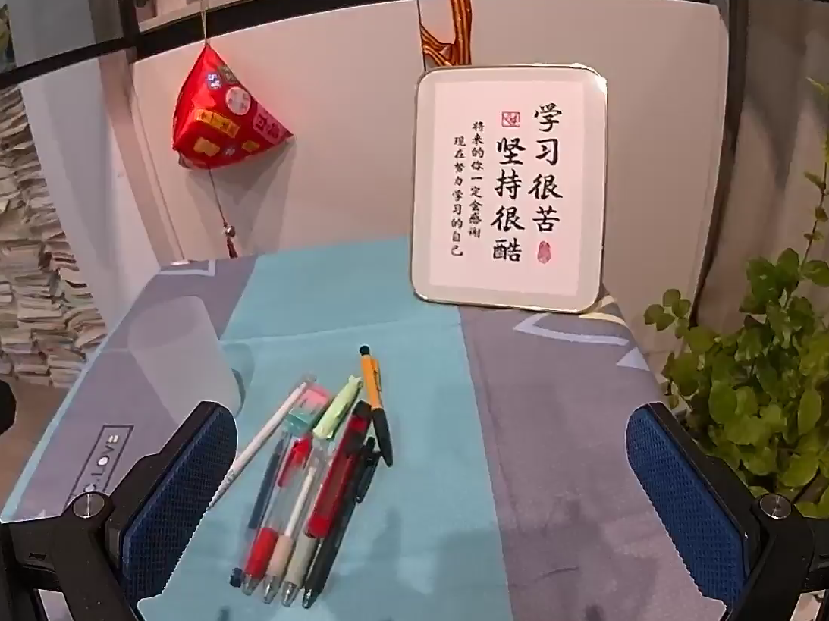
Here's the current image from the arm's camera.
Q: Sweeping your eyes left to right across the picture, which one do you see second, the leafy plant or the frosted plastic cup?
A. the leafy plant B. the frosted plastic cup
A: A.
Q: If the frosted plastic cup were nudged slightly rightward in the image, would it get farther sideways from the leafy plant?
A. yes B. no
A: B.
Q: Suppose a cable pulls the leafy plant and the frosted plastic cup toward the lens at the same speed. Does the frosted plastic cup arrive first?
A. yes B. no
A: A.
